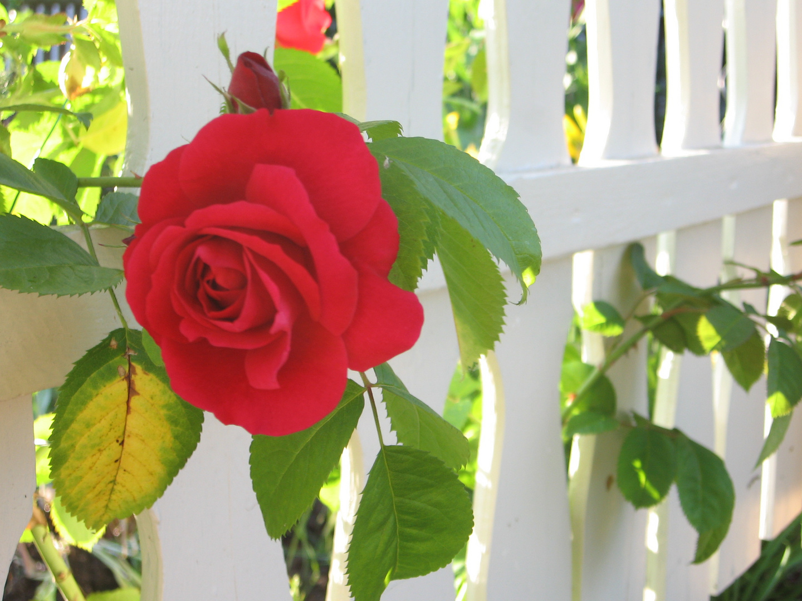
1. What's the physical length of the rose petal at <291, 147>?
51mm
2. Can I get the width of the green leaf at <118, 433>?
46mm
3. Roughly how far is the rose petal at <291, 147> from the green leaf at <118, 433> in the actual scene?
118mm
